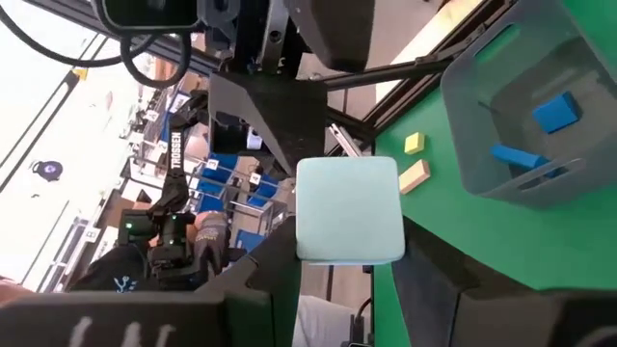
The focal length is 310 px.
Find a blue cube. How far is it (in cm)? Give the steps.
Position in the image: (555, 116)
Edge pixels: (550, 101), (563, 127)
Size in pixels = sqrt((563 - 550)^2 + (127 - 101)^2) = 29 px
Real size ≈ 3.0 cm
Distance = focal length * real size / size in pixels = 310 * 3.0 / 29 = 32.1 cm
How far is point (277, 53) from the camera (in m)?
0.159
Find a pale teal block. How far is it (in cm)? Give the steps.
Position in the image: (348, 198)
Edge pixels: (350, 157), (350, 263)
Size in pixels = 263 - 157 = 106 px
Real size ≈ 3.0 cm
Distance = focal length * real size / size in pixels = 310 * 3.0 / 106 = 8.8 cm
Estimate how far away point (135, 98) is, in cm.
316.0
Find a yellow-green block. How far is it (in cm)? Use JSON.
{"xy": [415, 141], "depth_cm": 52.6}
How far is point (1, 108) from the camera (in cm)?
264.4
